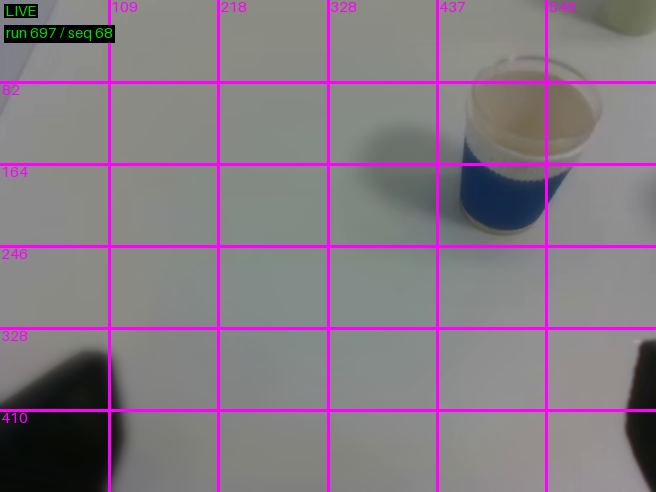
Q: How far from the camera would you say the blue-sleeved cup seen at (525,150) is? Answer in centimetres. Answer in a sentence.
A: The camera is 32.2 cm from the blue-sleeved cup seen at (525,150).
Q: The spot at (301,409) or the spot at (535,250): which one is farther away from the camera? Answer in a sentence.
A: The farther one is the spot at (535,250).
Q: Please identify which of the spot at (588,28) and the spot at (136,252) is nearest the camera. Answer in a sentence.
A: The closer one is the spot at (136,252).
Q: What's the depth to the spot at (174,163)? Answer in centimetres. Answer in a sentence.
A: That's 43.3 cm.
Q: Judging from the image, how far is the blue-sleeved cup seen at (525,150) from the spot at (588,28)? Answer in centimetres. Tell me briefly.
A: approx 25.7 cm
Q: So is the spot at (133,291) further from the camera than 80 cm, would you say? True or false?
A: false
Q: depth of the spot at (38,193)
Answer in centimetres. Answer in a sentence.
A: The spot at (38,193) sits about 41.4 cm away.
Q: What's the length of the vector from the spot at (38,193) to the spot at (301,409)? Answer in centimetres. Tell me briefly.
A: 23.3 cm
